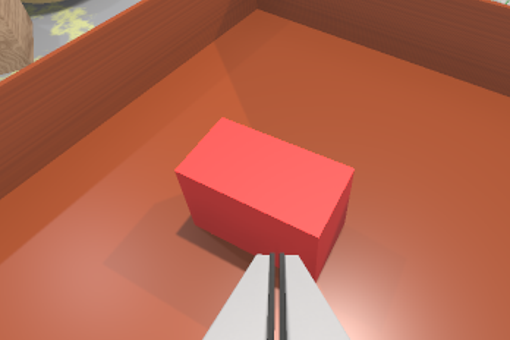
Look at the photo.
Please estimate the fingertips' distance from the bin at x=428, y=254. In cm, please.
10.4 cm.
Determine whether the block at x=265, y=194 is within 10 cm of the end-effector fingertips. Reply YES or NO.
YES.
